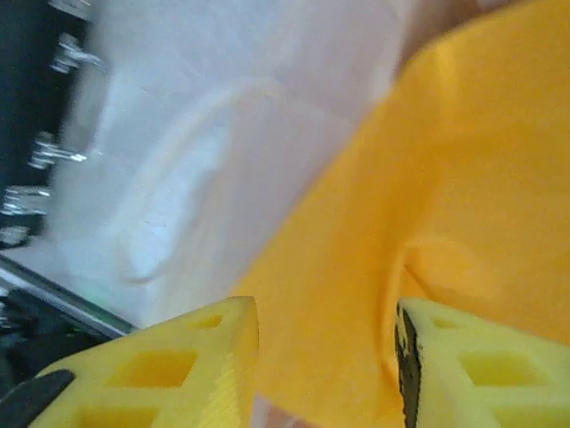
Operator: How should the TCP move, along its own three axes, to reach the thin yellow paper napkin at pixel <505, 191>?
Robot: 0.075 m to the right, 0.027 m down, 0.094 m forward
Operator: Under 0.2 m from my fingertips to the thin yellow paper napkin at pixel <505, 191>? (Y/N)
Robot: Y
